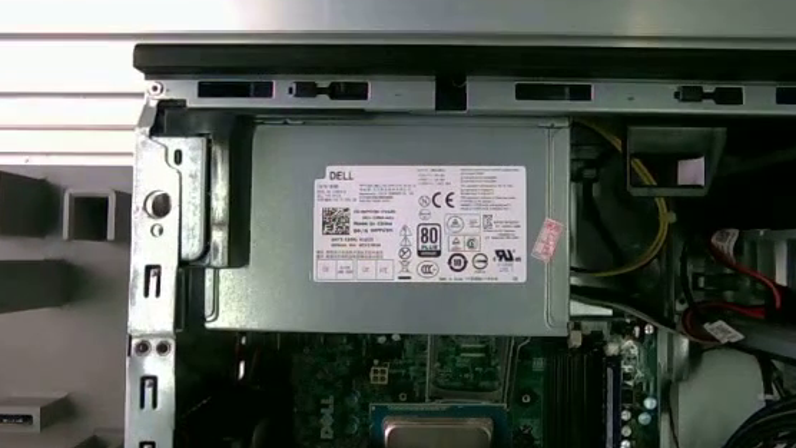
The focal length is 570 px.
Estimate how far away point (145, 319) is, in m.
0.193
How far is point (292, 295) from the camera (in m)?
0.207
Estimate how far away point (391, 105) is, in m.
0.199
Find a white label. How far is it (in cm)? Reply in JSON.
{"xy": [404, 224], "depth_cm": 20.7}
